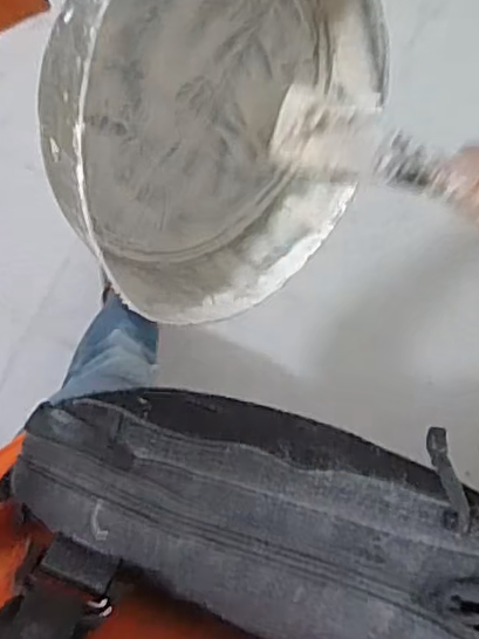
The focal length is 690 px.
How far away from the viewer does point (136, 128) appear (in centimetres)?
30.8

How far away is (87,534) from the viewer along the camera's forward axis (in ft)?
0.801

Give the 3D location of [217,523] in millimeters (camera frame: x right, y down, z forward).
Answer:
(-9, 77, 265)

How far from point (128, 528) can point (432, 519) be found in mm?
126

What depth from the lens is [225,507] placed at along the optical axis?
0.887ft

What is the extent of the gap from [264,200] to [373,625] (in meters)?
0.213

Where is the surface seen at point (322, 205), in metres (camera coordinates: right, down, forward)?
(0.043, -0.060, 0.367)

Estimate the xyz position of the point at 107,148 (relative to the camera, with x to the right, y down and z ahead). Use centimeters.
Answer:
(-5.9, -7.7, 30.2)

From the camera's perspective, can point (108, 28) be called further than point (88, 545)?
Yes

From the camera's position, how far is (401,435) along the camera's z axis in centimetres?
152.1

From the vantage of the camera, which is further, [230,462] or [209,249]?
[209,249]

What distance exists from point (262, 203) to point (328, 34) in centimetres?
9.0

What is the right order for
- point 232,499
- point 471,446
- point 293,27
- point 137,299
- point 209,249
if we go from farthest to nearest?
point 471,446 > point 209,249 > point 293,27 > point 137,299 > point 232,499

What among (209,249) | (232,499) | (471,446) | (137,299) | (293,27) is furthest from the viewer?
(471,446)

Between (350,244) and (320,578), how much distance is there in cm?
129.6

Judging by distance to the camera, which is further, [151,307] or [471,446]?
[471,446]

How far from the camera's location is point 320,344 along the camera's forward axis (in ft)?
5.235

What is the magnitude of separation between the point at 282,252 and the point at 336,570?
0.533 ft

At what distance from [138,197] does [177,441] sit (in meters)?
0.120

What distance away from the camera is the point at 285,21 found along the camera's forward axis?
331 mm

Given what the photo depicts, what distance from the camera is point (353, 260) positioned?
1528 millimetres

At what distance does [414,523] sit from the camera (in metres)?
0.291

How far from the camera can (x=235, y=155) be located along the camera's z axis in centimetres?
35.2
